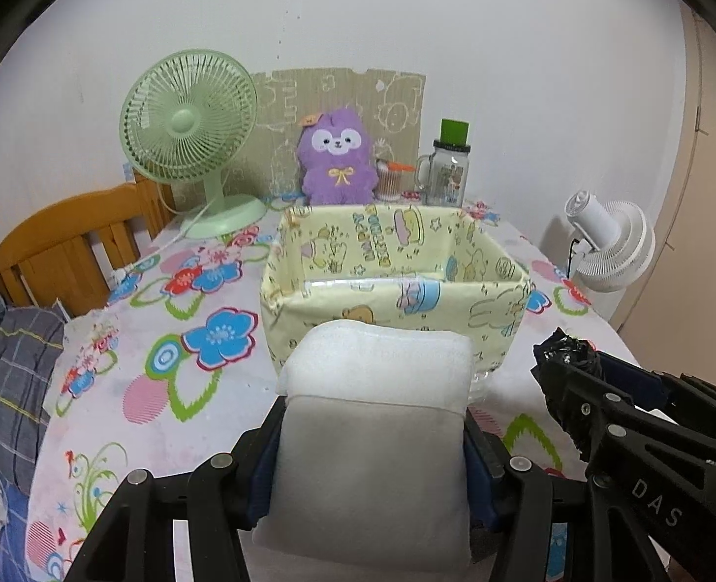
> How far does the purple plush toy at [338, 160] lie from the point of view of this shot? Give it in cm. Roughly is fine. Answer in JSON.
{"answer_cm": 50}
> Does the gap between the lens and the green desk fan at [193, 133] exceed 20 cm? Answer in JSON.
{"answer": true}
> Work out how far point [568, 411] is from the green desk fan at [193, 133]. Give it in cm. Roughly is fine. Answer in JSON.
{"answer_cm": 49}
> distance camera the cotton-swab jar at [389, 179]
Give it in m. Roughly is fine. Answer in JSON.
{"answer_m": 0.58}
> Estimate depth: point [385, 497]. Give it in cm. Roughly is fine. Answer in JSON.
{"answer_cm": 7}
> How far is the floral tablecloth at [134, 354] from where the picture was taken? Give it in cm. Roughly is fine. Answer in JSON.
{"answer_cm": 26}
